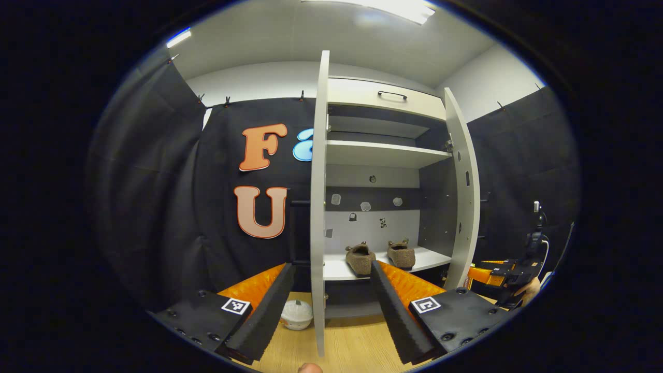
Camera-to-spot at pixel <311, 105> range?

About 95.0 centimetres

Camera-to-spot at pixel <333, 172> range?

About 76.4 centimetres

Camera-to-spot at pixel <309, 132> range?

About 90.9 centimetres

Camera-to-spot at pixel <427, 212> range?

About 70.7 centimetres

